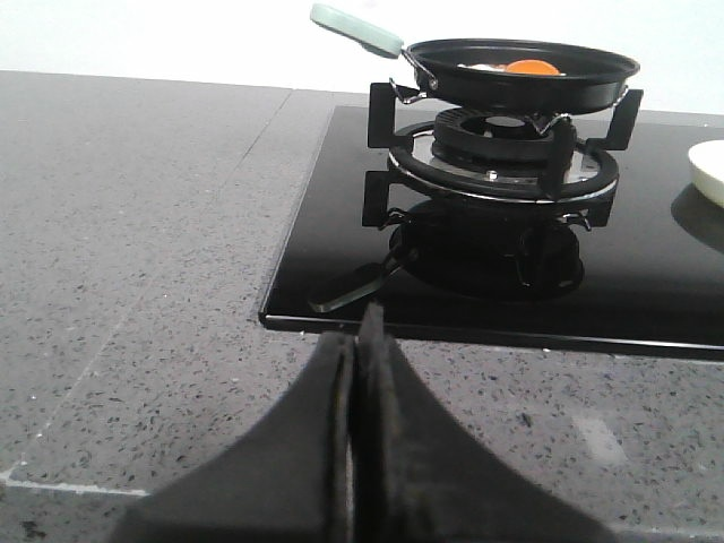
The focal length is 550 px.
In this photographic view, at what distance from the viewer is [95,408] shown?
19.9cm

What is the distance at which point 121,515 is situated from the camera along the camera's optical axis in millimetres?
174

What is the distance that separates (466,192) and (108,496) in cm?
28.5

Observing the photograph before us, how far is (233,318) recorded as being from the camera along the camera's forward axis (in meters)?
0.253

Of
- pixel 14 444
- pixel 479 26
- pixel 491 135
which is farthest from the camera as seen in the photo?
pixel 479 26

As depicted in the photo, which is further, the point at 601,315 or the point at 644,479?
the point at 601,315

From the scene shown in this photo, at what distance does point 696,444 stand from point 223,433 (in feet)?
0.548

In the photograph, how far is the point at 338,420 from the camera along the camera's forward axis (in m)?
0.084

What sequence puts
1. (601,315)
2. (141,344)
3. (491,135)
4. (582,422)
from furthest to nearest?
(491,135)
(601,315)
(141,344)
(582,422)

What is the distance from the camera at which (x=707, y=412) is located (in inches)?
8.41

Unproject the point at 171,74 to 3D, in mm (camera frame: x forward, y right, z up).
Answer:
(703, -241, 217)

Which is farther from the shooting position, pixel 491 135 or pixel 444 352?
pixel 491 135

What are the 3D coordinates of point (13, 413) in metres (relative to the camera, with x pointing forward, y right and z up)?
(0.195, -0.122, -0.058)

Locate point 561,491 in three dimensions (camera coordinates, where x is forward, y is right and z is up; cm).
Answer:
(18.7, 6.6, -8.2)

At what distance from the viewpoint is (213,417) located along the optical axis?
0.198 meters

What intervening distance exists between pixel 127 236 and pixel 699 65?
0.682 meters

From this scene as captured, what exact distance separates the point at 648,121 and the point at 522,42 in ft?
0.832

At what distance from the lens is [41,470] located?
17.5cm

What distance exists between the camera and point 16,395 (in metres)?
0.203

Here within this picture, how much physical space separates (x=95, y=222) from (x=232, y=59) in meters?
0.419

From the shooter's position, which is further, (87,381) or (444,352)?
(444,352)

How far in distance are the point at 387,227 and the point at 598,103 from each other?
16.4cm

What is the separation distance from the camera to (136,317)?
0.821 feet
